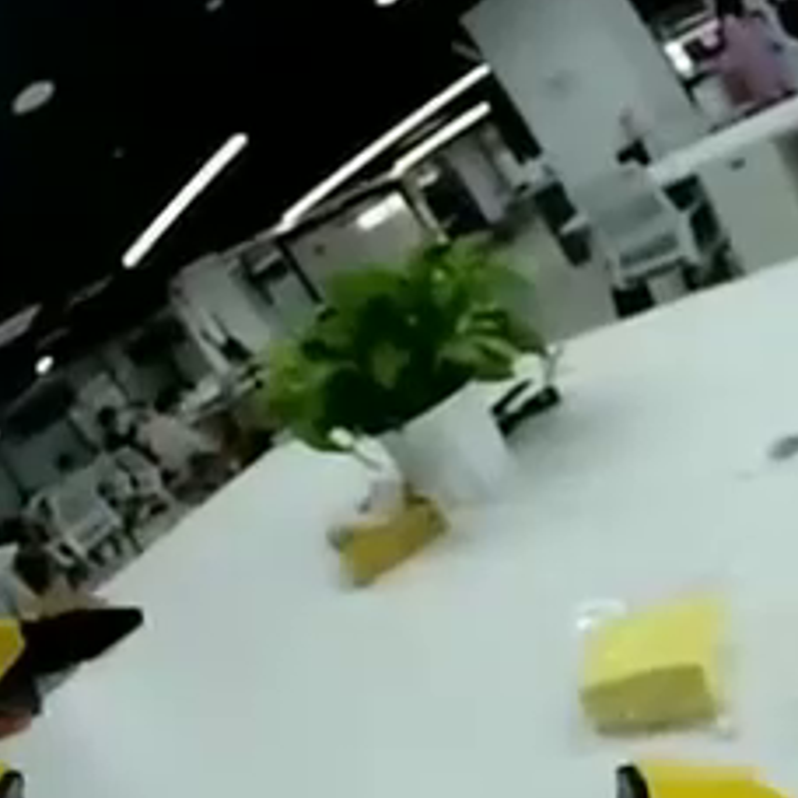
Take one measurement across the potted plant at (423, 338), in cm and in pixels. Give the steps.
Actual span ≈ 28.1 cm
Endpoints: (375, 444), (468, 244)
Apparent span = √((468 - 375)² + (444 - 244)²) = 221 px
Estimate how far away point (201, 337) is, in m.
5.542
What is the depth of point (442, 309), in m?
0.863
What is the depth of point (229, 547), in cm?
145.0
